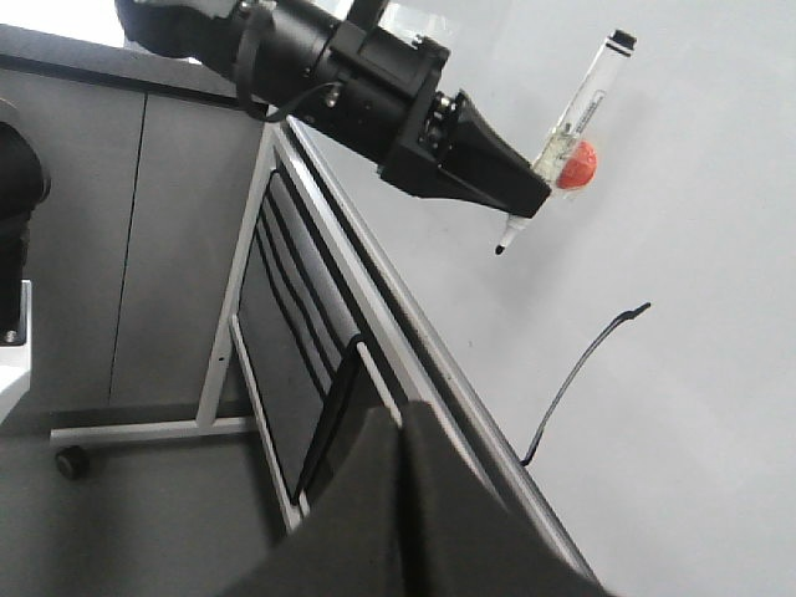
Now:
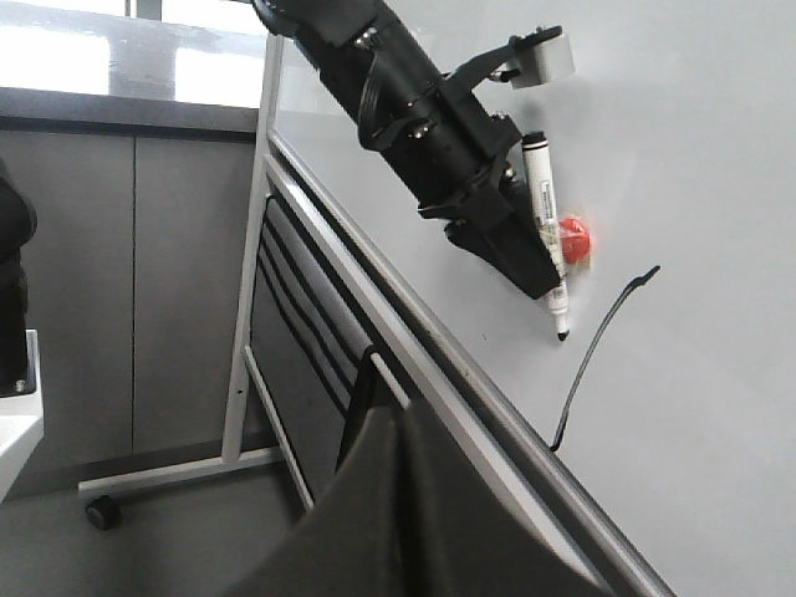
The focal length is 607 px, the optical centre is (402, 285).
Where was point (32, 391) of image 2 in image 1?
[23, 343]
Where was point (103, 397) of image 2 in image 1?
[85, 349]
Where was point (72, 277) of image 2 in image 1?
[67, 227]
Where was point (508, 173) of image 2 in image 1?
moved
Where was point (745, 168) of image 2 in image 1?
[748, 220]
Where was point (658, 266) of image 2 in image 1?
[649, 304]
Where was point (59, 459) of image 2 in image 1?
[34, 404]
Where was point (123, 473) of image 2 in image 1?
[97, 425]
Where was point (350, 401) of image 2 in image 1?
[330, 386]
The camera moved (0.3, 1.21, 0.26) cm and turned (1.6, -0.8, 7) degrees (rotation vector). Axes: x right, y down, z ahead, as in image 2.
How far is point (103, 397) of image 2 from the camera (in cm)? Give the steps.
In image 1: (85, 349)
Lens distortion: small
With the camera's turn undone = (85, 349) rotated by (-1.6, 0.8, -7) degrees = (106, 403)
Shift in y = 403 - 397 = 6 px, too small to triangulate
Depth ≈ 116.2 cm
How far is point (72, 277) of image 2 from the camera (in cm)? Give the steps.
In image 1: (67, 227)
Lens distortion: small
With the camera's turn undone = (67, 227) rotated by (-1.6, 0.8, -7) degrees = (75, 285)
Shift in y = 285 - 277 = 8 px, too small to triangulate
Depth ≈ 100.7 cm
